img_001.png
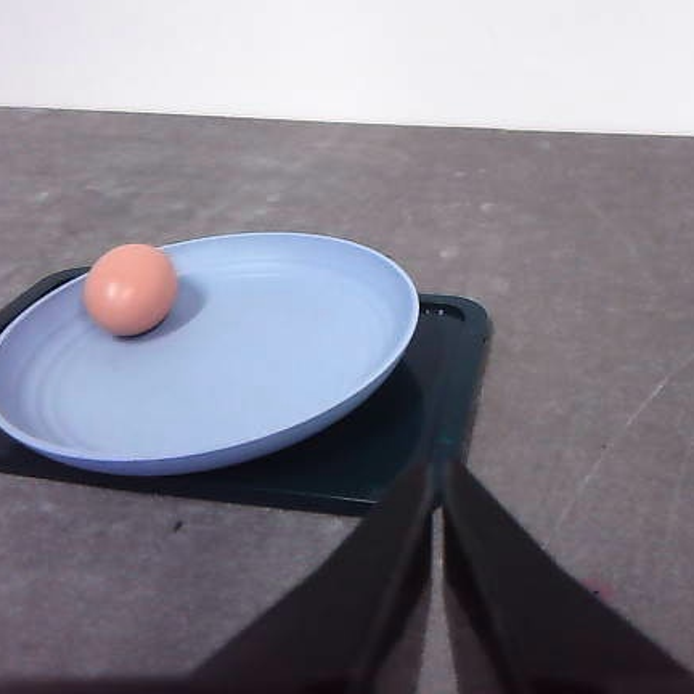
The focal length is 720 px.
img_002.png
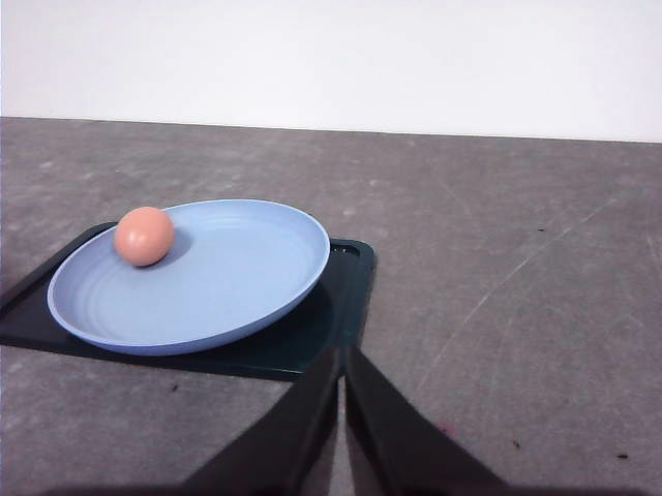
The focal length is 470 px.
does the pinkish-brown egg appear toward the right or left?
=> left
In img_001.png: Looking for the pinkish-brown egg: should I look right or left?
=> left
